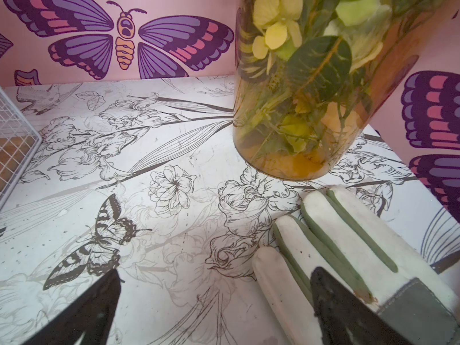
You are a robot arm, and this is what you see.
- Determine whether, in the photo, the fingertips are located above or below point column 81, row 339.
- above
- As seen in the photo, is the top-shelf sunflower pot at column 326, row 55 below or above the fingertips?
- above
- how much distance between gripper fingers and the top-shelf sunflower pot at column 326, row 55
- 0.148 m
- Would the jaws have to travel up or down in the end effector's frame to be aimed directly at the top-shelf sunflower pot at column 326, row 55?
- up
